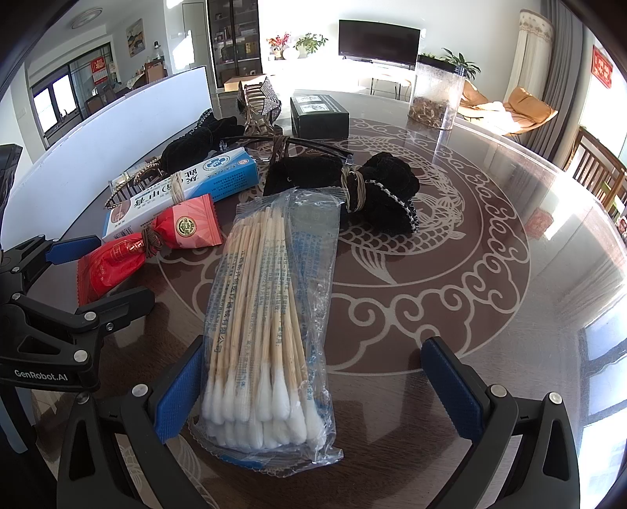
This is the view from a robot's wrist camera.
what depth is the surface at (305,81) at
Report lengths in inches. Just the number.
86.0
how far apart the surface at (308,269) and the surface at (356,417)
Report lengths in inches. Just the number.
2.8
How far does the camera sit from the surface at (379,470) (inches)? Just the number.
3.0
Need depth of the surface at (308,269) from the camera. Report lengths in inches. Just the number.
4.0
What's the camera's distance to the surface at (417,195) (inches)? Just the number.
7.2
